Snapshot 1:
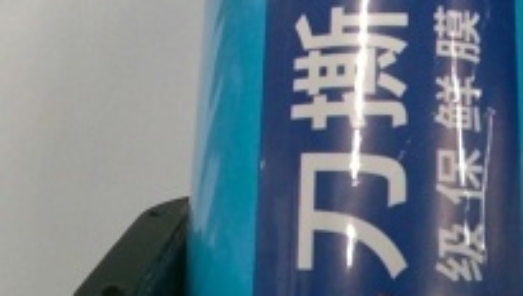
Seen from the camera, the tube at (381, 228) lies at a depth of 6.3cm.
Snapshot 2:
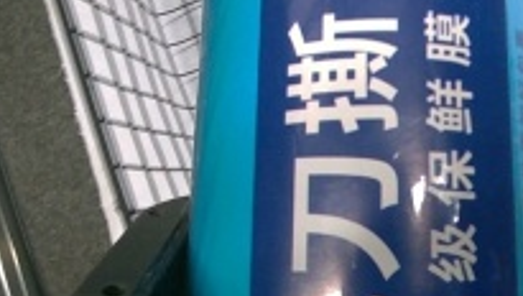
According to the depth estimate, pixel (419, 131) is 6.5cm from the camera.
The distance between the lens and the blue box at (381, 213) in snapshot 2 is 6.3cm.
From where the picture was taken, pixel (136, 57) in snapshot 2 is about 19.8cm away.
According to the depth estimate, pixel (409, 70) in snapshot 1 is 6.8cm from the camera.
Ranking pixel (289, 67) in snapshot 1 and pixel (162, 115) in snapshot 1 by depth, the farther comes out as pixel (162, 115) in snapshot 1.
